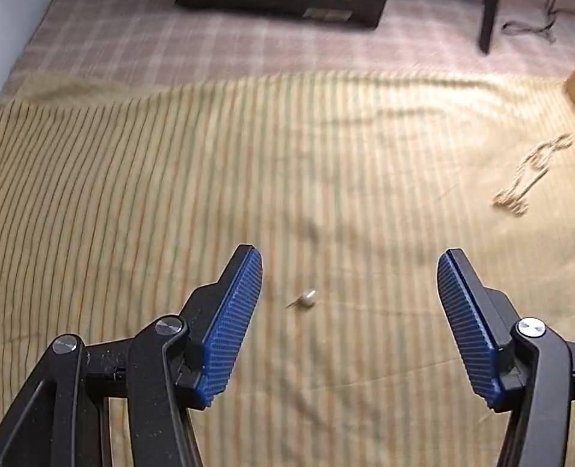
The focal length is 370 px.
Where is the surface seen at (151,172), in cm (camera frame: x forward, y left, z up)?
(26.3, 10.3, 4.2)

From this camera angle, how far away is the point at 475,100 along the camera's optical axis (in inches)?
11.55

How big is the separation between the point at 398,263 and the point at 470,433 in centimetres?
13.2

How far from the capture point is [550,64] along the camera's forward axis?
1.075 ft

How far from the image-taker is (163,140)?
0.273 m

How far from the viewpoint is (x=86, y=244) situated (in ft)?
0.790

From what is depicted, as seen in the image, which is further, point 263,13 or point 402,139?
point 263,13

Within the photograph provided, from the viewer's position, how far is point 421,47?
0.326 metres

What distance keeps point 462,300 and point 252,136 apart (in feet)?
0.724

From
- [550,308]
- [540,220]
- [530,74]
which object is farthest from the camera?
[530,74]

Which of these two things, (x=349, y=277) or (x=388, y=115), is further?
(x=388, y=115)

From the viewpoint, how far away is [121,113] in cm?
28.0

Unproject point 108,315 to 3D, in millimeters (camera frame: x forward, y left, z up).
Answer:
(226, 121, -60)

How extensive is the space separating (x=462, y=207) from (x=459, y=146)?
2.26 inches

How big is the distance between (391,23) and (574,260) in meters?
0.305

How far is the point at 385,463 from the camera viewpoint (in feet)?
0.644

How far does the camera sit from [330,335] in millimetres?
226

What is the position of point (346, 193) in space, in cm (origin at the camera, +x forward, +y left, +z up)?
(26.2, -4.2, 2.9)

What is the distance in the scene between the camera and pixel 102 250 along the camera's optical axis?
24.0 cm

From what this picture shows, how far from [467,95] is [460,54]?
0.068m

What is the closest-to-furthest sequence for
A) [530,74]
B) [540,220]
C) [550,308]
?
[550,308], [540,220], [530,74]

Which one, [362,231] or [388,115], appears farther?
[388,115]

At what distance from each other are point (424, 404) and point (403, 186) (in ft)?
0.519
